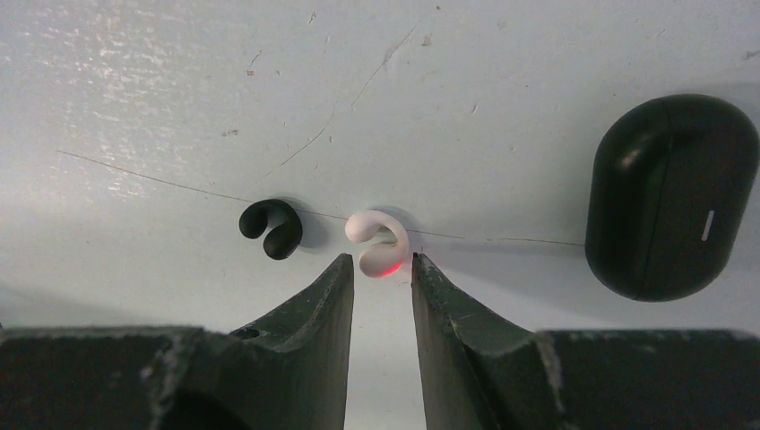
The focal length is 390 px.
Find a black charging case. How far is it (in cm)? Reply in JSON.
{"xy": [677, 152], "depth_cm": 10.1}
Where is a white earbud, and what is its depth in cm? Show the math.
Location: (381, 259)
Edge pixels: (366, 210), (392, 272)
Apparent size = sqrt((392 - 366)^2 + (272 - 210)^2) = 67 px
True size: about 2.8 cm
Depth = focal length * true size / apparent size = 390 * 2.8 / 67 = 16.3 cm
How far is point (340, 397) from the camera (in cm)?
10.1
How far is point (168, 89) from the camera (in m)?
0.149
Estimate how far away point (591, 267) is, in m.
0.129
